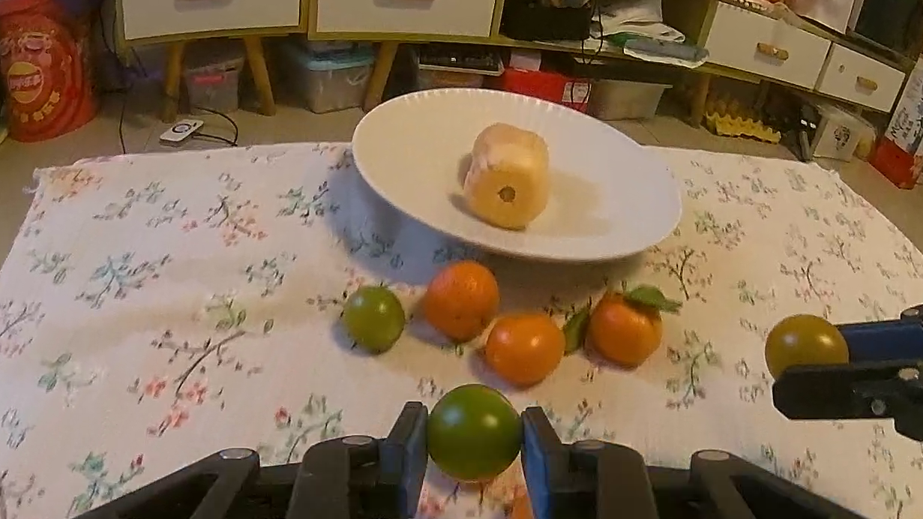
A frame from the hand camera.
Operator: Ranking the orange fruit @ 462,295 and the white plate @ 616,197 by distance from the camera, which comes out farther?
Robot: The white plate.
Operator: Check whether the width of the orange fruit @ 462,295 is under 2 cm.
Robot: No.
Operator: Kindly provide the distance between the leaf @ 649,295 and the orange fruit @ 462,295. Answer in centimeters.
Robot: About 9.5 cm.
Operator: What's the range from the camera to the leaf @ 649,295 in centimeters?
Robot: About 27.2 cm.
